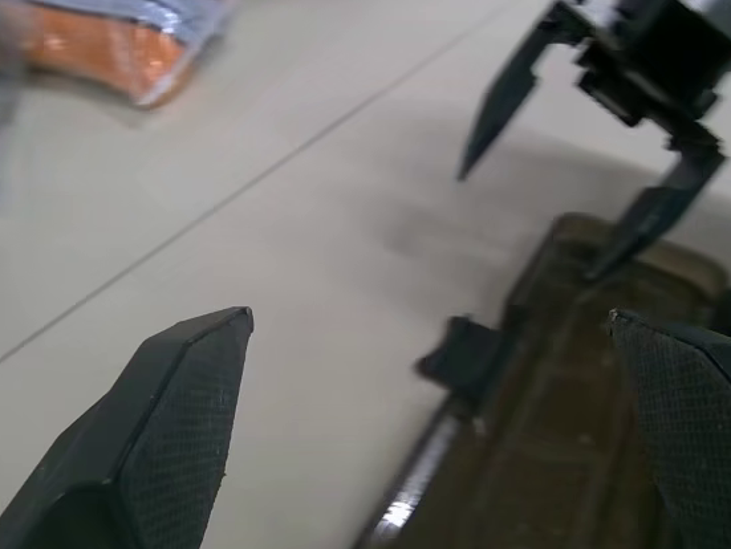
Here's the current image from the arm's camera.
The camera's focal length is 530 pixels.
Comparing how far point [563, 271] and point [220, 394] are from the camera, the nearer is point [220, 394].
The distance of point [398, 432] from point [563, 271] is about 10.5 centimeters.
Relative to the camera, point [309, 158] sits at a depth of 31.5 centimeters.
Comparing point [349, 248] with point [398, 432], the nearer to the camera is point [398, 432].
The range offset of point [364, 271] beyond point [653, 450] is 15.6 centimeters.
